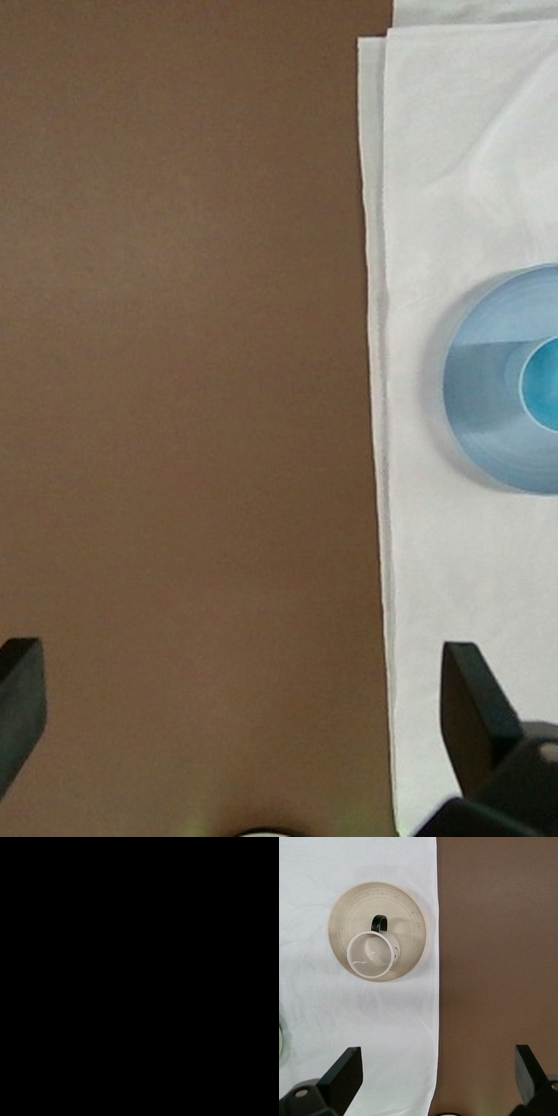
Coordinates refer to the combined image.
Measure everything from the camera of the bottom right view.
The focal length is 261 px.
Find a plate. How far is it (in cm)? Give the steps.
Position in the image: (346, 918)
Edge pixels: (341, 896), (413, 967)
Apparent size = sqrt((413 - 341)^2 + (967 - 896)^2) = 101 px
True size: about 22.9 cm
Distance = focal length * true size / apparent size = 261 * 22.9 / 101 = 59.2 cm
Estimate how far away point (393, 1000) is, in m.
0.627
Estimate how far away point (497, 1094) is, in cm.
65.5
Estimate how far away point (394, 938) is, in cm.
58.2
